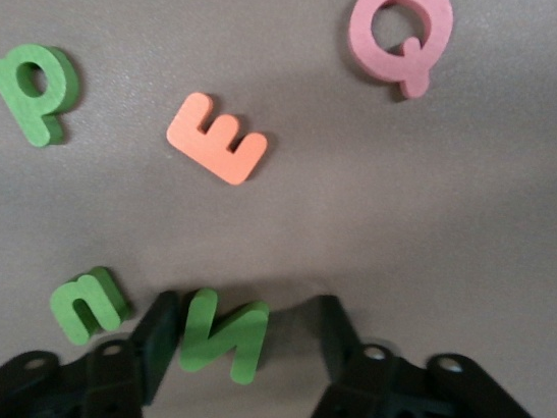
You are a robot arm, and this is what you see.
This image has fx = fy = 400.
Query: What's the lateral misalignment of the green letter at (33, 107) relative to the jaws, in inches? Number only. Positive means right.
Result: -2.8
